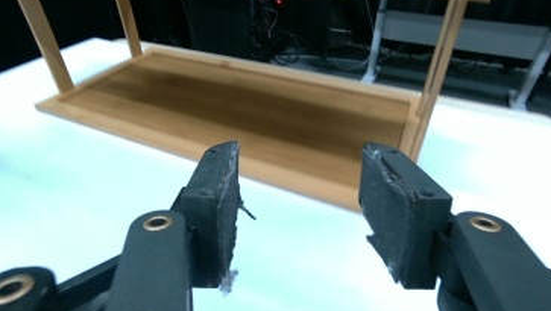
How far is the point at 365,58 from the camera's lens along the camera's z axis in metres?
2.144

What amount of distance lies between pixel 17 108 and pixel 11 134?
0.066 meters

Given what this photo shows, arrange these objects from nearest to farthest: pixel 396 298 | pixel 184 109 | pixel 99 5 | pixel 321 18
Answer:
pixel 396 298
pixel 184 109
pixel 99 5
pixel 321 18

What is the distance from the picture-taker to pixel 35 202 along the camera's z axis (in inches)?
11.74

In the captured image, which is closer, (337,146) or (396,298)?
(396,298)

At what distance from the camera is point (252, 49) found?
1.940 meters

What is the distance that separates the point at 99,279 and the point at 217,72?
1.530ft

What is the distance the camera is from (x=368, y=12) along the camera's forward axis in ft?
6.771

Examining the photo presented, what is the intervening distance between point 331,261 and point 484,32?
175.0 cm

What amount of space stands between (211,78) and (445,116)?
0.322 meters

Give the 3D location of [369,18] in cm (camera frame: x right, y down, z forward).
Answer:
(60.0, -87.2, 208.2)

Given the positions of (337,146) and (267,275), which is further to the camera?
(337,146)

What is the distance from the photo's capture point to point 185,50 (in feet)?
1.869

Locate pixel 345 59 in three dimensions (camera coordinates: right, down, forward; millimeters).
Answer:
(453, -622, 2134)

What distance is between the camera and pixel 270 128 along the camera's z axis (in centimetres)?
38.4

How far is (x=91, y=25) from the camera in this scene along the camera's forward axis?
130.4cm

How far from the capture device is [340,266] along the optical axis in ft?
0.821

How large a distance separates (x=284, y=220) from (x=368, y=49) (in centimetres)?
213.9

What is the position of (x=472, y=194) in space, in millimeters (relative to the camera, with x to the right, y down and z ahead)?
(183, 37, 308)

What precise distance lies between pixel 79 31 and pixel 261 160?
51.11 inches

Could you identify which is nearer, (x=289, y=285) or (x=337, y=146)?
(x=289, y=285)

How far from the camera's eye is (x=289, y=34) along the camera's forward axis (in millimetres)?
2187

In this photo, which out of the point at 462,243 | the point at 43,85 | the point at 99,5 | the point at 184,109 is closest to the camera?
the point at 462,243
